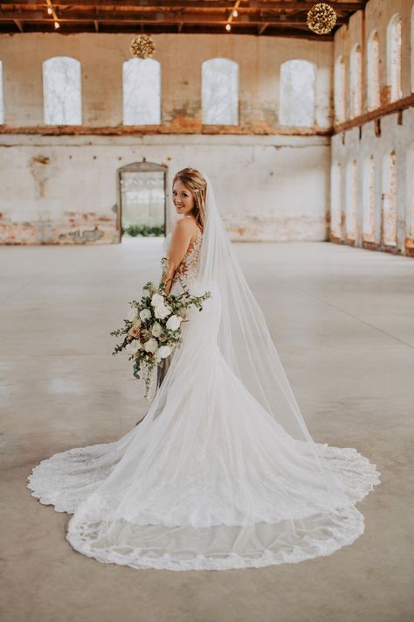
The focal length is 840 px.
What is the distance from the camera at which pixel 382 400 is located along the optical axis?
241 inches

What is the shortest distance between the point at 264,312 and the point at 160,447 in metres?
7.11

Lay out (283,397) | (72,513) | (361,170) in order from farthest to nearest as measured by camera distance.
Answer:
1. (361,170)
2. (283,397)
3. (72,513)

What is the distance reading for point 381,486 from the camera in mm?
4172

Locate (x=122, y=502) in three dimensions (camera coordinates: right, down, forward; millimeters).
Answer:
(-371, 841, 3697)

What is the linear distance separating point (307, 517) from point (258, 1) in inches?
936

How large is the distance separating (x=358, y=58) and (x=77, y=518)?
26.3m

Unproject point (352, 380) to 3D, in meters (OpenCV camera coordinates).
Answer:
(1.19, 0.56, 6.87)

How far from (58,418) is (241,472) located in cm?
202

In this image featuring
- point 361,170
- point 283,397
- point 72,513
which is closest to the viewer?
point 72,513

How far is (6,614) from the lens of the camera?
2.81m

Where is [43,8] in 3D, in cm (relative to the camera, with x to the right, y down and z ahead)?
(-519, -957, 2664)

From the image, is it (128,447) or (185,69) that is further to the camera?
(185,69)

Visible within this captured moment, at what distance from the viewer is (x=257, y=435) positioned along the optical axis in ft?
14.0

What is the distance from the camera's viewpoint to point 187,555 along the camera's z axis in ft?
10.8

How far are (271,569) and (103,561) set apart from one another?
2.12ft

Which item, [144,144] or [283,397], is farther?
[144,144]

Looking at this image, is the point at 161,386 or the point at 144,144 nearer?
the point at 161,386

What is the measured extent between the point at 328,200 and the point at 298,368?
24481mm

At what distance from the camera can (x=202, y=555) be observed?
10.7 ft

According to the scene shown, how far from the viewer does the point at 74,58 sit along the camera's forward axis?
29609 mm

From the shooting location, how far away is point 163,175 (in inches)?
1276

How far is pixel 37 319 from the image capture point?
1052 centimetres
